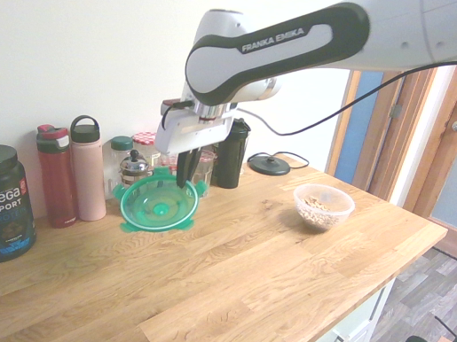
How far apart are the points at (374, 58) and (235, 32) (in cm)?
24.3
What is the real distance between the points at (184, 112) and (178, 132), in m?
0.04
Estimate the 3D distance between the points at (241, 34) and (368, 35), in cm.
22.8
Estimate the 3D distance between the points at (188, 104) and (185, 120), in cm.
3.2
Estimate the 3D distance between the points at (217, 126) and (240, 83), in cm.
24.7
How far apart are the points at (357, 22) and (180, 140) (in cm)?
35.2
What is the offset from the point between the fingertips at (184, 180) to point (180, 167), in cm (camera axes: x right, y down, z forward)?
-0.7, -2.6, -2.1
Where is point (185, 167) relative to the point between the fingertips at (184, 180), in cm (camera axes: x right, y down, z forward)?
0.5, -2.6, -3.4
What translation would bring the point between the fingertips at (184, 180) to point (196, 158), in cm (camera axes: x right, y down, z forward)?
2.7, -4.7, -2.9
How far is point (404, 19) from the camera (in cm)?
37.4
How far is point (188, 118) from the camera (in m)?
0.64
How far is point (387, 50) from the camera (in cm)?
39.4
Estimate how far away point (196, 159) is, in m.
0.74
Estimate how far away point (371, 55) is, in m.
0.40
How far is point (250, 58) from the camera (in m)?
0.46
